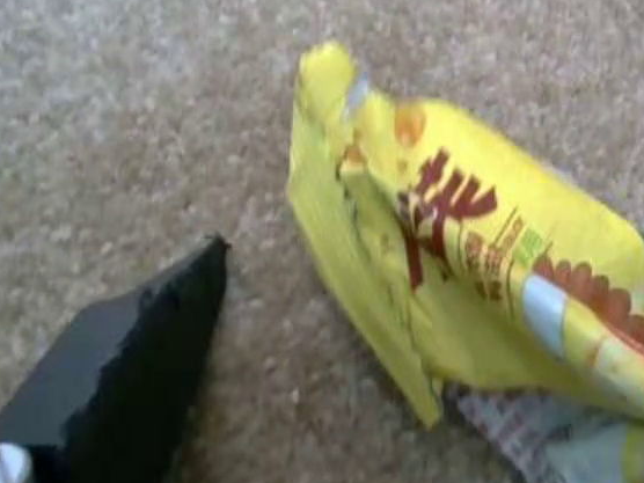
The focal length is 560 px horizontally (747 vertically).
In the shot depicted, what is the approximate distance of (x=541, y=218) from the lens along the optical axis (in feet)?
0.331

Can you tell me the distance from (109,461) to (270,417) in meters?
0.033

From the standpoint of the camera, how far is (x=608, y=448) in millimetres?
86

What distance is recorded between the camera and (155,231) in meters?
0.133

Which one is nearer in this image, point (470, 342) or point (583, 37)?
point (470, 342)

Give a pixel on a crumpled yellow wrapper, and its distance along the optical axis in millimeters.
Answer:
(507, 313), 94 millimeters

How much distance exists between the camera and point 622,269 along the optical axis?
101mm

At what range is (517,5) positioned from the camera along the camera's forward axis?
190mm

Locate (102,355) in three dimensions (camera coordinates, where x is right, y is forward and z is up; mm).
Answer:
(-32, 89, -13)

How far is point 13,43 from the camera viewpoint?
0.162 metres

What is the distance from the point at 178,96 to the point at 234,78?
0.050 ft

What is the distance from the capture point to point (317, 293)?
126 millimetres

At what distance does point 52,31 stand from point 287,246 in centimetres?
8.5

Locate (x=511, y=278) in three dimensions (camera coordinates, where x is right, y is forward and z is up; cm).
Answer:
(3.3, 9.3, -0.5)

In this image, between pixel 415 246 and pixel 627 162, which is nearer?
pixel 415 246

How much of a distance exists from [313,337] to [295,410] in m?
0.013

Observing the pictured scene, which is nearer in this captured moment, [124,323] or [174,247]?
[124,323]

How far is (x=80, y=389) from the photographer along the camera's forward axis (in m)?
0.084
